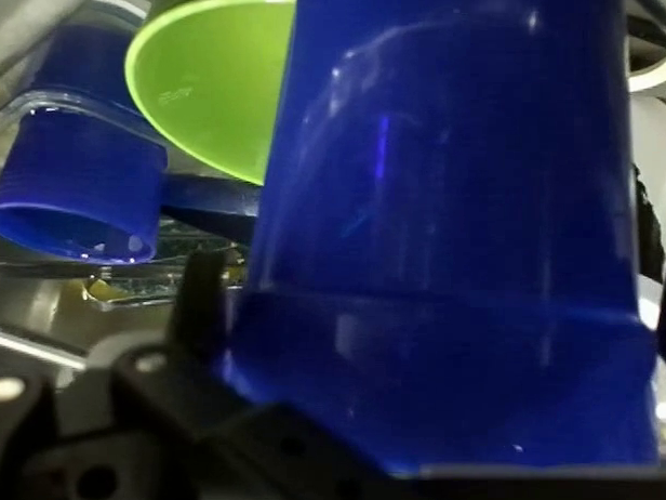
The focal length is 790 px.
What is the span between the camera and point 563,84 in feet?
0.456

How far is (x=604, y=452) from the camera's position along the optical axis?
0.433ft

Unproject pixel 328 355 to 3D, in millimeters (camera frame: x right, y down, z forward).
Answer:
(-1, 17, 131)

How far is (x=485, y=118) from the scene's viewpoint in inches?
5.30

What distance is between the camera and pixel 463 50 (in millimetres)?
138

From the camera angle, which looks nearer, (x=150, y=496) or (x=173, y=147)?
(x=150, y=496)

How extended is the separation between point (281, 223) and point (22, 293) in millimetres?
401

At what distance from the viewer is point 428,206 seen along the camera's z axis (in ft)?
0.432

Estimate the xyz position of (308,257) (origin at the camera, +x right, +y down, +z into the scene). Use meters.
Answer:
(-0.004, 0.001, 0.137)

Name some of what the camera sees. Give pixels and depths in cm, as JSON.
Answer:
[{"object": "green bowl", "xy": [215, 80], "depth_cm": 29.2}, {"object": "smaller blue cup", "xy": [77, 183], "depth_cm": 32.7}, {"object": "tall dark blue cup", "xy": [460, 129], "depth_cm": 13.4}]

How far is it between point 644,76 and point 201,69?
0.610ft

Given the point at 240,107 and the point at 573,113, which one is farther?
the point at 240,107

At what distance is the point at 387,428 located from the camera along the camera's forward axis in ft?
0.418

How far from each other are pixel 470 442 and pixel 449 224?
0.113ft

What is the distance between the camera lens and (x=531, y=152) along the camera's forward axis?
0.441 ft

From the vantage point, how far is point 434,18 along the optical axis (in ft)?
0.458

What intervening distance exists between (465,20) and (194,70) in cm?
16.6
